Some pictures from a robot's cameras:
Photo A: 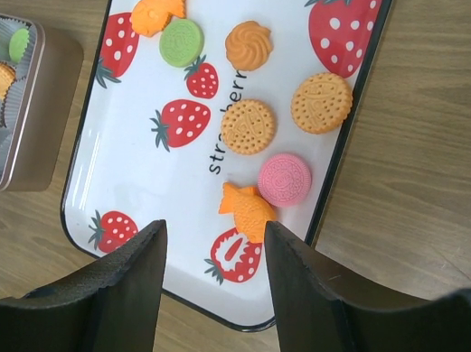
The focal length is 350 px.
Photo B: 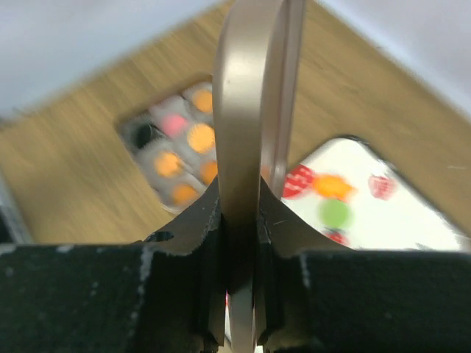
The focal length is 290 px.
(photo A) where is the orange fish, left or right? left
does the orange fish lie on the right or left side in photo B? right
